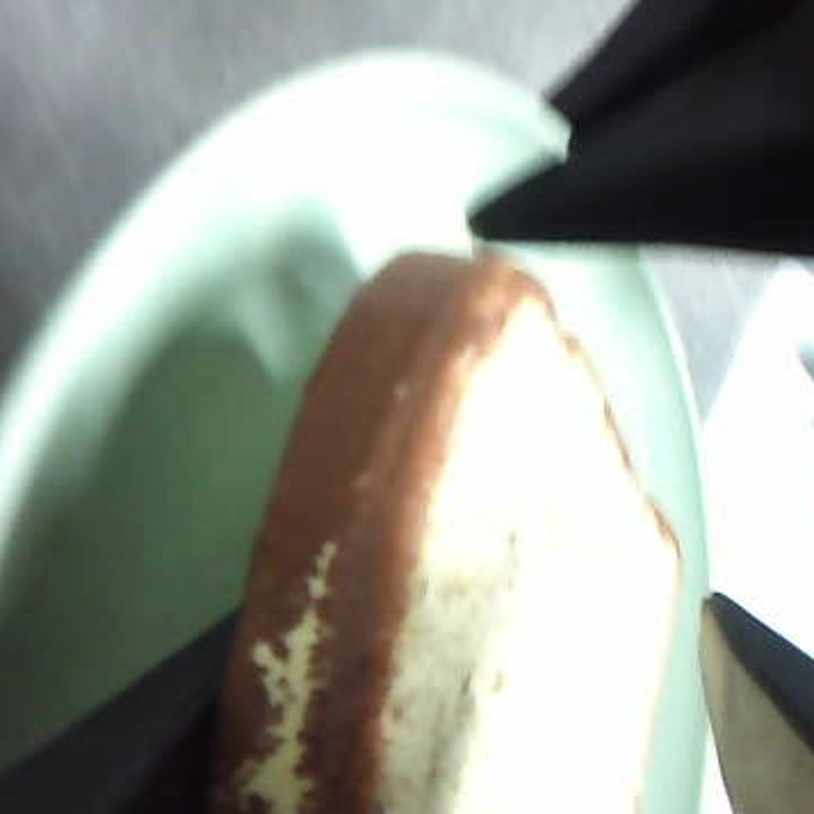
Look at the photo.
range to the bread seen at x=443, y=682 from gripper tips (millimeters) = 28
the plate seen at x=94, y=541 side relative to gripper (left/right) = left
